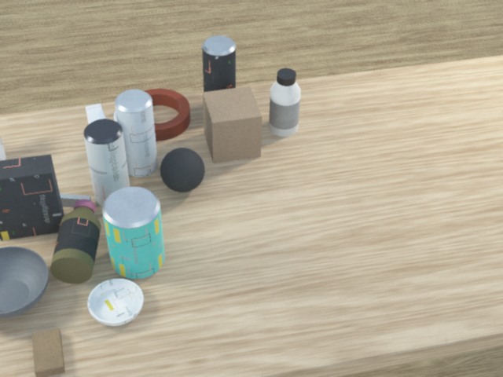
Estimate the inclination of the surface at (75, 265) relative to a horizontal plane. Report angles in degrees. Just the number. 90
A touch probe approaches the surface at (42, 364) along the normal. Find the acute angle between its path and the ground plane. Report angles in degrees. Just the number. 90
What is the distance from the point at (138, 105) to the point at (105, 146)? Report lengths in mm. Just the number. 87
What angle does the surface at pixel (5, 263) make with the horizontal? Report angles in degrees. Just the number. 44
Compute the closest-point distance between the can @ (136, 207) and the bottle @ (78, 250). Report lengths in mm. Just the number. 17
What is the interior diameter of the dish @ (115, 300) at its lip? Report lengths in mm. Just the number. 67
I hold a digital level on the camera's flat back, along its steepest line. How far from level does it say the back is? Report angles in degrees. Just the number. 45
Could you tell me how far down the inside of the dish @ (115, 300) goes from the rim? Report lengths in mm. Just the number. 12
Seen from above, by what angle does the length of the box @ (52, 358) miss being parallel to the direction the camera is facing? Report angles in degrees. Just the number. 16
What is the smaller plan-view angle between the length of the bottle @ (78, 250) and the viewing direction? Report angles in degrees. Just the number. 1
